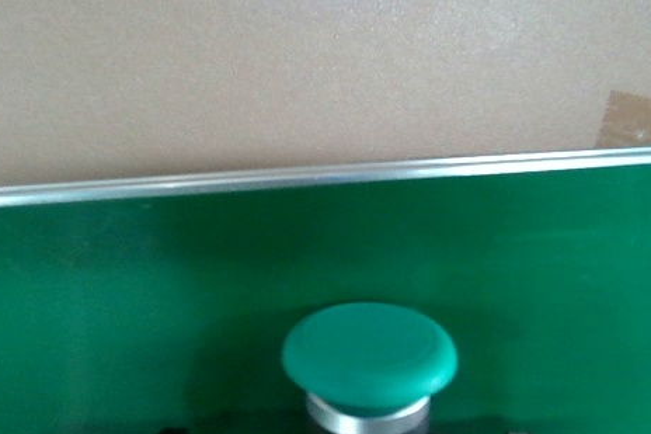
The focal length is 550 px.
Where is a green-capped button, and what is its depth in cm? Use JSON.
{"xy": [364, 356], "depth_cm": 13.0}
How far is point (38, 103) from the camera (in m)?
0.186
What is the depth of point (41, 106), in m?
0.187
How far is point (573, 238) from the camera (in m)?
0.139
